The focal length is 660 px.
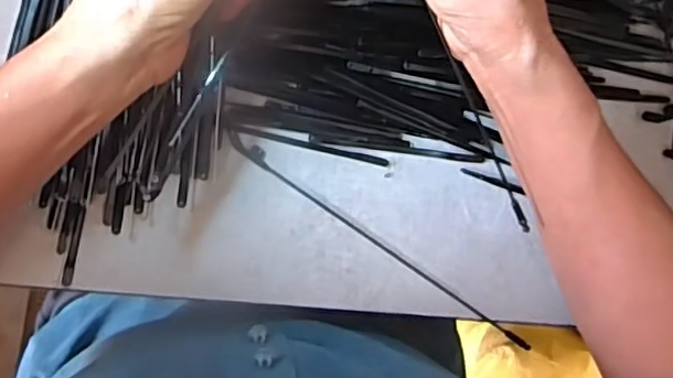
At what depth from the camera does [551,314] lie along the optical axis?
14.92 inches

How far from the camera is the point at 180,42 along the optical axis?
26.2 centimetres

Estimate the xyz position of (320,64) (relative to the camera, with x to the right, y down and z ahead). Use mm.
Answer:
(-9, -67, 349)

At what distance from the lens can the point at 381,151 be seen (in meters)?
0.37

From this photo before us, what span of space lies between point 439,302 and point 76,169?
20.8 centimetres

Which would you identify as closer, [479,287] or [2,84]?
[2,84]

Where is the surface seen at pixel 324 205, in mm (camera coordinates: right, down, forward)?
(-6, 8, 362)

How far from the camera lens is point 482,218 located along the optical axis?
378 millimetres

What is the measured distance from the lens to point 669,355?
318 mm

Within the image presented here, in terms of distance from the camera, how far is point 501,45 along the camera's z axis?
281 millimetres

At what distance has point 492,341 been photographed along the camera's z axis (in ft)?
3.14

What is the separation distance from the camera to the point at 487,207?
0.38 metres

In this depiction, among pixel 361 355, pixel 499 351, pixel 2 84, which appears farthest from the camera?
pixel 499 351

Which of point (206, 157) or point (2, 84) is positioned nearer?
point (2, 84)

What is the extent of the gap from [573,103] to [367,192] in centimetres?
12.2

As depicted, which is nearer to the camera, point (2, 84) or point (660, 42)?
point (2, 84)

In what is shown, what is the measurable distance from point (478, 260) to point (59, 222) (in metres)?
0.23

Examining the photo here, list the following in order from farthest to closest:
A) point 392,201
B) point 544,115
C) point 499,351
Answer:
1. point 499,351
2. point 392,201
3. point 544,115

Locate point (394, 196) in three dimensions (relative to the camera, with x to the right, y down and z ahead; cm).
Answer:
(3.2, 0.4, 37.0)

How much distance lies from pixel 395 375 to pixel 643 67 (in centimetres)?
23.4

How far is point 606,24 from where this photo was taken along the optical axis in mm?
385

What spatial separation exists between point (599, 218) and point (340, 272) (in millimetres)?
135

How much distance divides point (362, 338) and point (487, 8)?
0.600 ft
